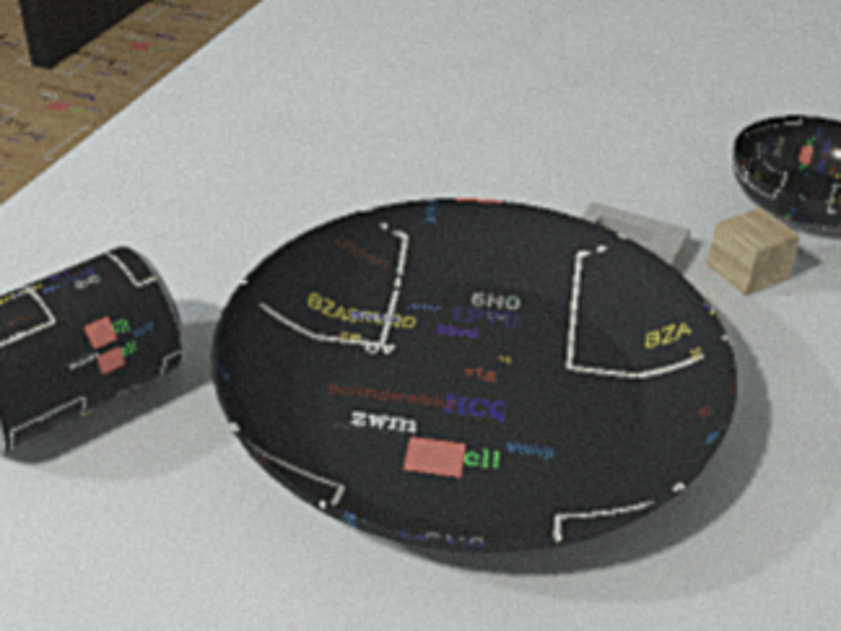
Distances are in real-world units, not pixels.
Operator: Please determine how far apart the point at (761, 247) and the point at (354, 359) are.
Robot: approx. 246 mm
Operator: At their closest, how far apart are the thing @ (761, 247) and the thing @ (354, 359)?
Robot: approx. 54 mm
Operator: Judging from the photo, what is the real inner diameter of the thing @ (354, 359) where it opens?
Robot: approx. 265 mm
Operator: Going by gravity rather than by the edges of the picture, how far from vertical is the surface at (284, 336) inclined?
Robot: approx. 59 degrees
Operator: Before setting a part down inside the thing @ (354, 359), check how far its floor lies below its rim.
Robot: approx. 34 mm
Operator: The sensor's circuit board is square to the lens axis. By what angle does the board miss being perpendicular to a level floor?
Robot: approx. 39 degrees
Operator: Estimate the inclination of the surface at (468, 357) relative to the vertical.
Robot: approx. 90 degrees
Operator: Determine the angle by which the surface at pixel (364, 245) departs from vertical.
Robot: approx. 48 degrees
